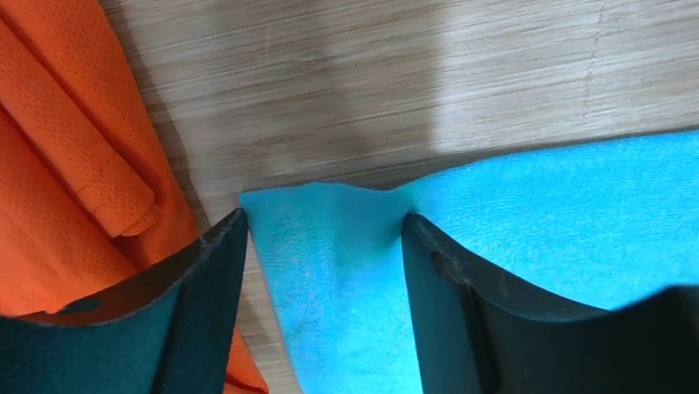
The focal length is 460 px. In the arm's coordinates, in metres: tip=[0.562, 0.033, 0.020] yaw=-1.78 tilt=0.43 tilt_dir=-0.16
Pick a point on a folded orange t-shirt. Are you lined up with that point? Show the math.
Folded orange t-shirt: pixel (48, 115)
Going straight down, the gripper lands at: (327, 214)
Gap right in the image ≈ -0.072 m
Gap up in the image ≈ 0.041 m
Image right, in the arm's axes = (cos(yaw), sin(yaw)) = (cos(-1.78), sin(-1.78)) = (-0.208, -0.978)
Image up, in the arm's axes = (-sin(yaw), cos(yaw)) = (0.978, -0.208)
Move = gap right × image right + gap up × image up = -0.072 × (-0.208, -0.978) + 0.041 × (0.978, -0.208) = (0.055, 0.062) m
Goal = tip + move = (0.562, 0.033) + (0.055, 0.062) = (0.617, 0.095) m
Distance to move = √(0.055² + 0.062²) = 0.083 m
Lined up (within 0.02 m)? 0.083 ≥ 0.02, so no
